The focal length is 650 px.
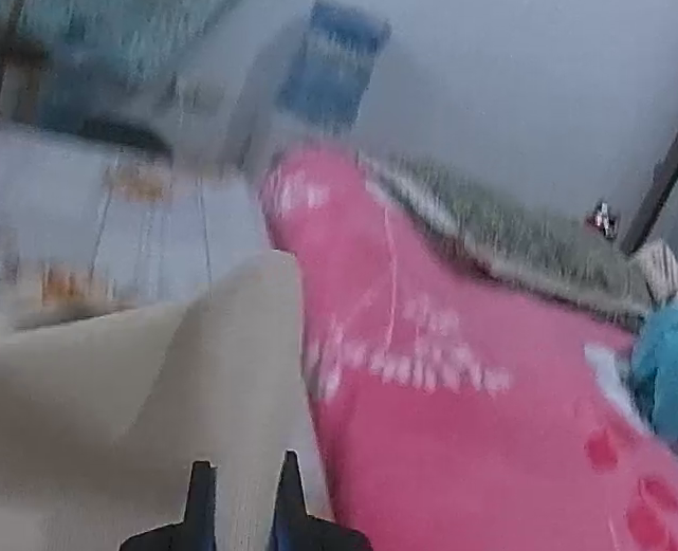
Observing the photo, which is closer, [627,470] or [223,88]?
[627,470]

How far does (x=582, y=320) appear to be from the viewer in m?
0.880

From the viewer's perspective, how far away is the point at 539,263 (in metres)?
0.876

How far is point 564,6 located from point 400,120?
2.578 feet

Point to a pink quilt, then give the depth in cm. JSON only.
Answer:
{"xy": [564, 469], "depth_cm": 47.5}

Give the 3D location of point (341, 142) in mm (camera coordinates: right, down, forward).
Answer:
(13, -430, 2087)

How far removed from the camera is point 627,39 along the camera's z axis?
2.310 meters

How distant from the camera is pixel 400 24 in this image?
213.2 centimetres

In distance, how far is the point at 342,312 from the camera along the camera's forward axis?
22.61 inches

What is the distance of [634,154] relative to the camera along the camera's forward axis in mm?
2535

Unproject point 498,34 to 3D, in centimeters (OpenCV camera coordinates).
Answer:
(59.4, -86.6, 220.6)

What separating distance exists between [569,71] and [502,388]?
6.940 ft

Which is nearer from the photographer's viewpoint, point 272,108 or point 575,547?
point 575,547

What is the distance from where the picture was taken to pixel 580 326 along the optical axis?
2.793 ft

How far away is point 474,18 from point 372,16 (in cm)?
44.4

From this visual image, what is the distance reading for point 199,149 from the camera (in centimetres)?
219.8

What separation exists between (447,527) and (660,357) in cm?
45.5

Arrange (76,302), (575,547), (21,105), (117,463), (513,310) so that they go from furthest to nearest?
1. (21,105)
2. (513,310)
3. (76,302)
4. (575,547)
5. (117,463)
